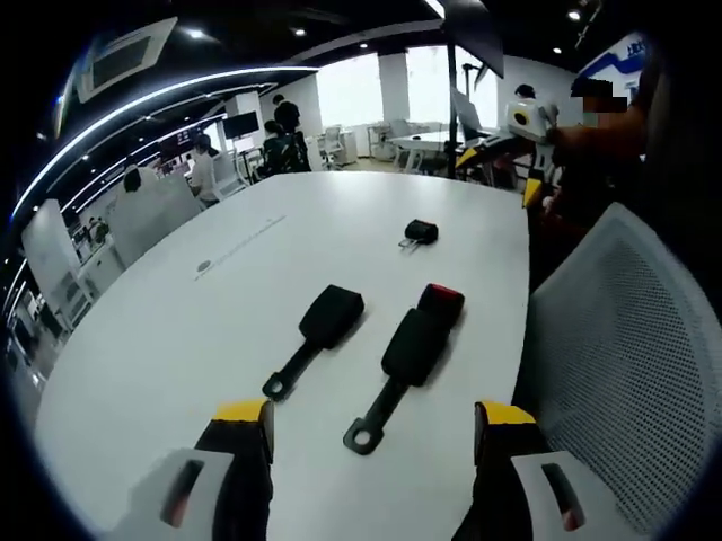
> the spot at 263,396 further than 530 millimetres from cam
no
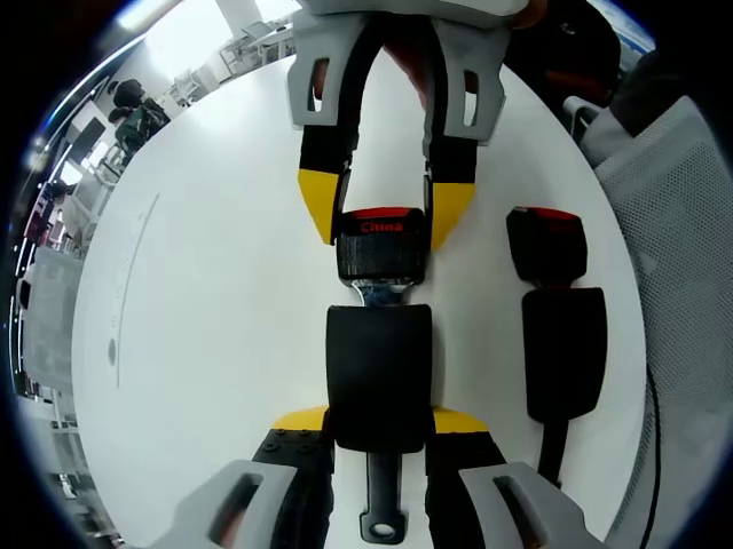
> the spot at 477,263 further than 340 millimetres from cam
no
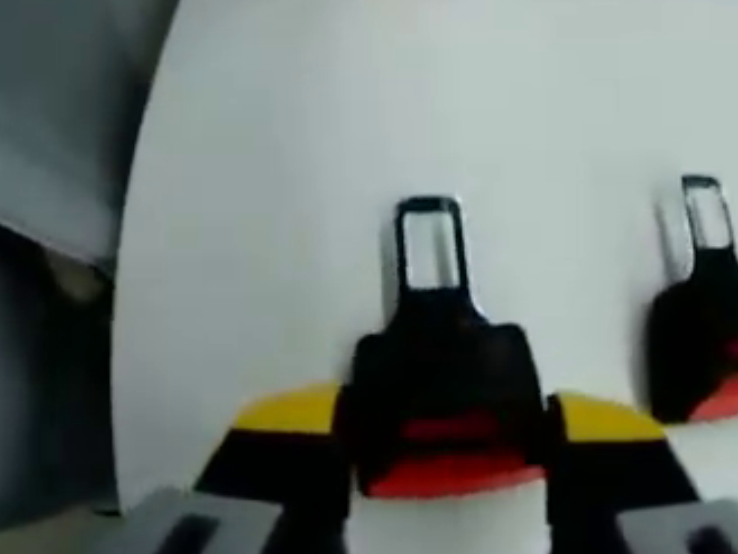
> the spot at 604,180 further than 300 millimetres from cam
no
